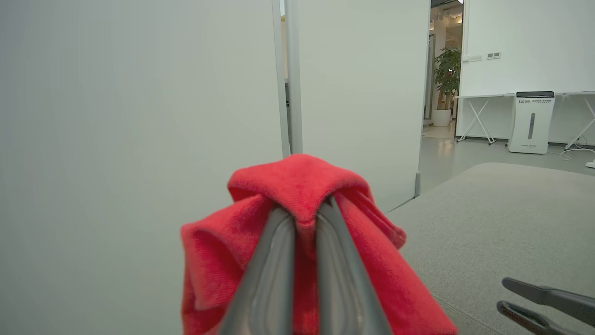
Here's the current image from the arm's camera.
Q: The point at (264,59) and the point at (434,261): which of them is farther from the lens? Reply in plain English.
A: Of the pair the point at (264,59) and the point at (434,261), the one farther out is the point at (264,59).
Q: Depth-wise, the point at (168,318) or the point at (92,60): which comes first? Reply in plain English.
A: Between the point at (168,318) and the point at (92,60), the lens is nearest to the point at (92,60).
Q: How much distance separates the camera from the point at (419,233)? Reply in plain English.
A: The image puts the point at (419,233) at a depth of 52.9cm.
Q: Camera-to-point at (499,80) range? Reply in plain English.
A: Along the camera's viewing axis, the point at (499,80) is 305.3cm out.
Q: What's the z-distance of the point at (414,225) from the camera? Reply in plain English.
A: Measured from the camera, the point at (414,225) is 56.1cm away.
Q: What is the true 3D distance from the point at (168,318) to the point at (264,59)? Reply in plain English.
A: The real-world distance between the point at (168,318) and the point at (264,59) is approximately 74.0cm.
